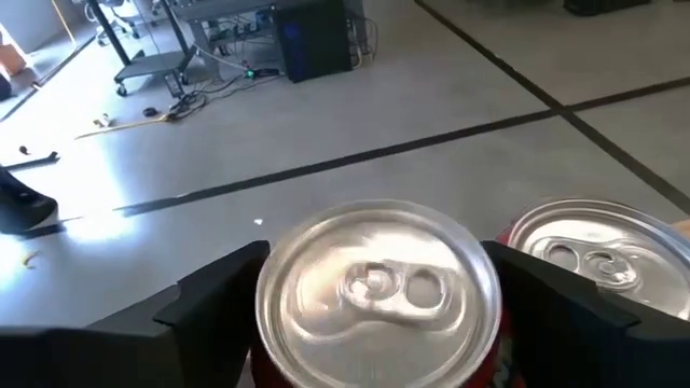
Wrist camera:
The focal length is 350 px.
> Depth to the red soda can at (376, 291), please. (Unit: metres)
0.082 metres
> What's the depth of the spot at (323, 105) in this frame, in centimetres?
228.0 centimetres
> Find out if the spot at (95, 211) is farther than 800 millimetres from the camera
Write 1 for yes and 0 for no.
1
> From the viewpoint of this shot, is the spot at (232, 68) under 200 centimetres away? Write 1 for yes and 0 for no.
0
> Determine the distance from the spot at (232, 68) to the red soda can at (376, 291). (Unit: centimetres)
310.2 centimetres
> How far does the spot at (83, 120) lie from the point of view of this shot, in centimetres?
263.8 centimetres
